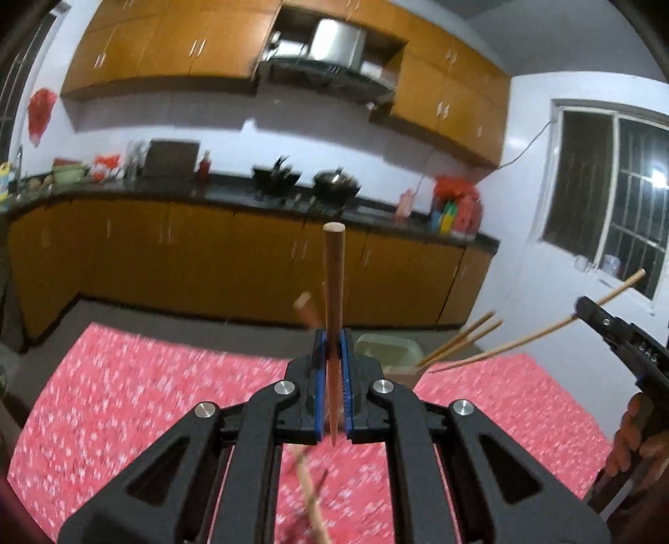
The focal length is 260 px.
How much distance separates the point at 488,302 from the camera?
6.015 ft

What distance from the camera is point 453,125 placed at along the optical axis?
153.1 centimetres

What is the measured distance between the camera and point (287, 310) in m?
1.534

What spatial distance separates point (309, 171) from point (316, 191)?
0.280m

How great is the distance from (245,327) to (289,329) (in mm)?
282

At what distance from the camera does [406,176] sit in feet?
6.501

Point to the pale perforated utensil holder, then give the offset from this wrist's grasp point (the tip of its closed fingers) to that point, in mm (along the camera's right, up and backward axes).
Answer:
(387, 350), offset (75, -75, -215)

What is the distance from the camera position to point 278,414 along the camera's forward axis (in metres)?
0.068

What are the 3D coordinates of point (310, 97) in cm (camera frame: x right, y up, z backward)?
(-17.3, 126.6, -156.6)

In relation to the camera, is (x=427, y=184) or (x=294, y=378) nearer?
(x=294, y=378)

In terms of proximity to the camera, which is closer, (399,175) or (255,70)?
(255,70)

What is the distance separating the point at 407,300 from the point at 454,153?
4.411ft

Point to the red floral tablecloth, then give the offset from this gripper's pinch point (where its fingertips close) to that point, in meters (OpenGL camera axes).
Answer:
[146, 377], offset (-0.302, -0.135, -0.180)

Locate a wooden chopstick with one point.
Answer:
[333,293]

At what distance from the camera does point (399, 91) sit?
1.361 m

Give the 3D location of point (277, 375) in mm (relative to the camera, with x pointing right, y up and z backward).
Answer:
(-98, -181, -418)

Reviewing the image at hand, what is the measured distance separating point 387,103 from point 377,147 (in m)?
0.411

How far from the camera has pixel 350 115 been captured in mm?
1687

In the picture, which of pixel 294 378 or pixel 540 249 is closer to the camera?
pixel 294 378

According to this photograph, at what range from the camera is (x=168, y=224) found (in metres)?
1.147

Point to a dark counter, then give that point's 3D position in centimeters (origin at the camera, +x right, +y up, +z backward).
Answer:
[209,197], at (-64.8, 38.9, -119.9)
